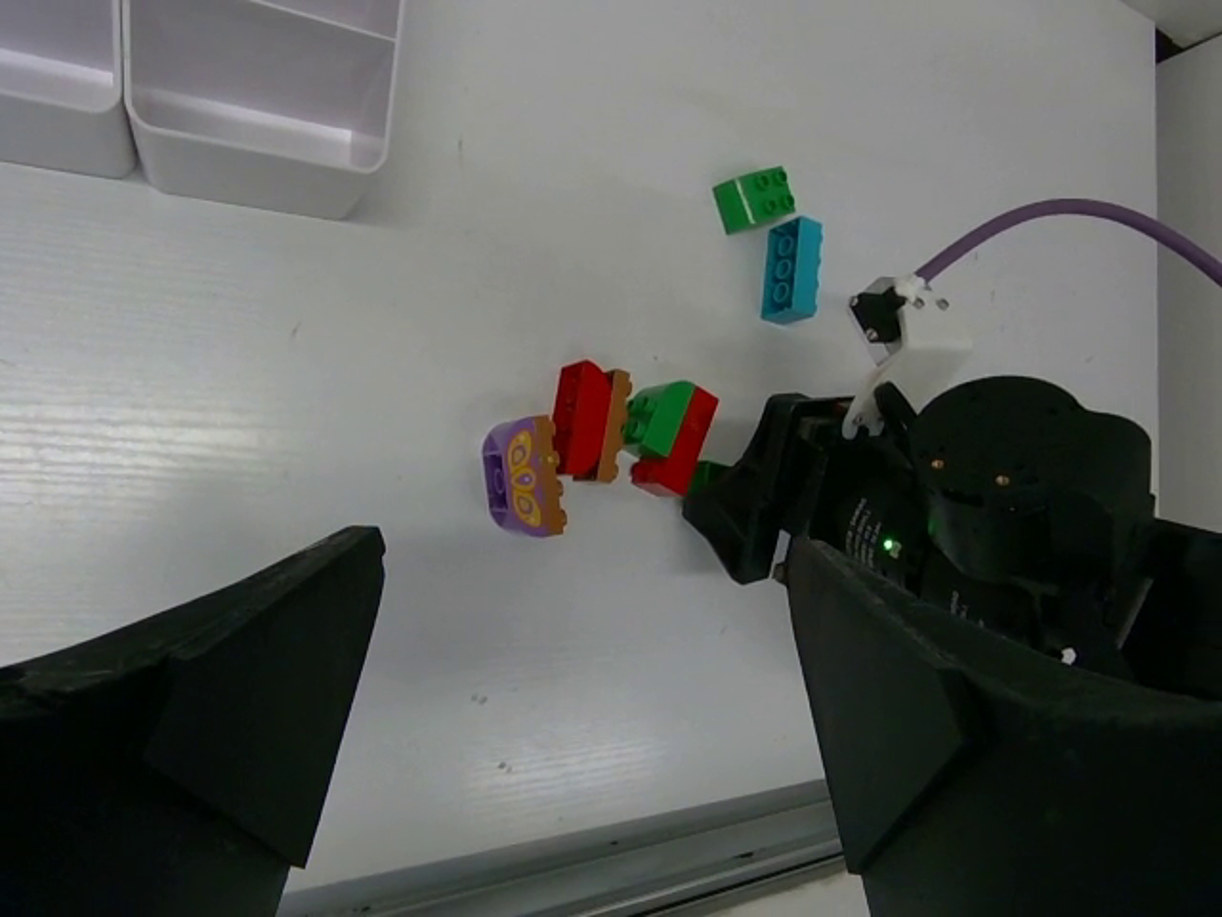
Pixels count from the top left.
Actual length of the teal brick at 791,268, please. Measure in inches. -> 3 inches
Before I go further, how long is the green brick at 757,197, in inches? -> 2 inches
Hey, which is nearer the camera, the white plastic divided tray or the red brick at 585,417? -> the white plastic divided tray
